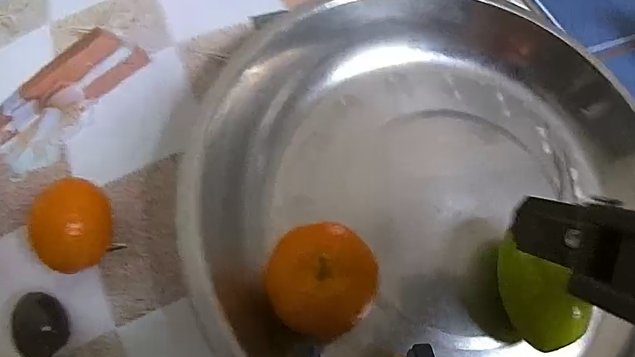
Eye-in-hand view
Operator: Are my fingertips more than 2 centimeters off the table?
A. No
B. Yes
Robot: B.
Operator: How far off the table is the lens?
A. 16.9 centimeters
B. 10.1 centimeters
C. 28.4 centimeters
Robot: A.
